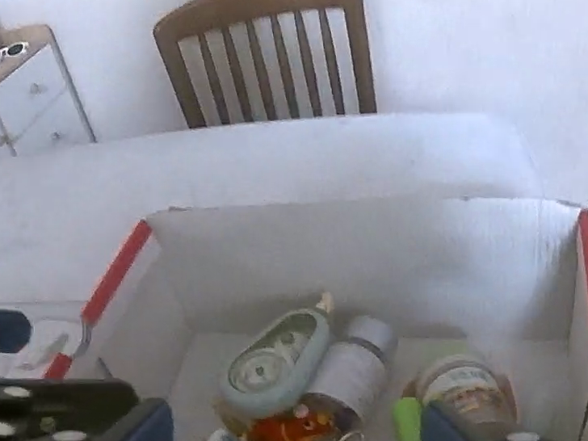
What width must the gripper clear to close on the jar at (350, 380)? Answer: about 0.040 metres
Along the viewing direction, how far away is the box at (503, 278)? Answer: about 0.353 metres
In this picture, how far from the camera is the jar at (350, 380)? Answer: about 0.337 metres
